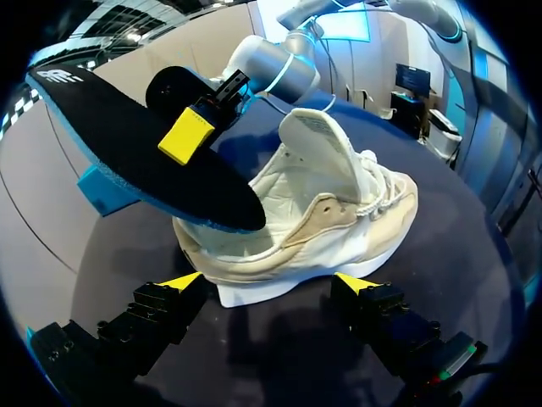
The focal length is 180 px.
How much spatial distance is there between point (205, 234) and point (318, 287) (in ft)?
0.429

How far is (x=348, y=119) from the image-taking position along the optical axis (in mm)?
471

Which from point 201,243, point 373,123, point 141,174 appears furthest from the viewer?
point 373,123

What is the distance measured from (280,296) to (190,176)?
153 millimetres

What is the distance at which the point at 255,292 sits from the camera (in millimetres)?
167

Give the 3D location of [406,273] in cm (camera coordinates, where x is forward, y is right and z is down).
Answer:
(15.8, 16.4, 7.9)

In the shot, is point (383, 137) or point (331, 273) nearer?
point (331, 273)

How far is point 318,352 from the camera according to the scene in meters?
0.128

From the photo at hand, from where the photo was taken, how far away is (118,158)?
5.7cm

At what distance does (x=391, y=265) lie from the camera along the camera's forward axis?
171 millimetres

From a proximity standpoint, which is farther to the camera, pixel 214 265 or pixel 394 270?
pixel 394 270

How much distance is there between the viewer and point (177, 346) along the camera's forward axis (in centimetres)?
14.3

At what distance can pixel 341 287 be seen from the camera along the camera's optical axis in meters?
0.094

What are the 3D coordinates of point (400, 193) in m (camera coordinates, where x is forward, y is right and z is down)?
(0.151, 0.137, -0.015)

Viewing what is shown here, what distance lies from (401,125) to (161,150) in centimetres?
277.8

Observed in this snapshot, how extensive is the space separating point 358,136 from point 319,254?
381 mm

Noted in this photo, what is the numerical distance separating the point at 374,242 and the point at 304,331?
0.113m

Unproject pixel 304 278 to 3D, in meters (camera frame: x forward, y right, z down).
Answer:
(0.172, 0.036, 0.072)

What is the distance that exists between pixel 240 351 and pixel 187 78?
0.292 m

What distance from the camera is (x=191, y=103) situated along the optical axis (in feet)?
0.510

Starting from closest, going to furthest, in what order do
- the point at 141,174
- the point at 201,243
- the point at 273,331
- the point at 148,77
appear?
1. the point at 141,174
2. the point at 201,243
3. the point at 273,331
4. the point at 148,77

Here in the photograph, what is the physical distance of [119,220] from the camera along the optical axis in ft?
1.089

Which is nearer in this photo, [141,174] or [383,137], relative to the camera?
[141,174]
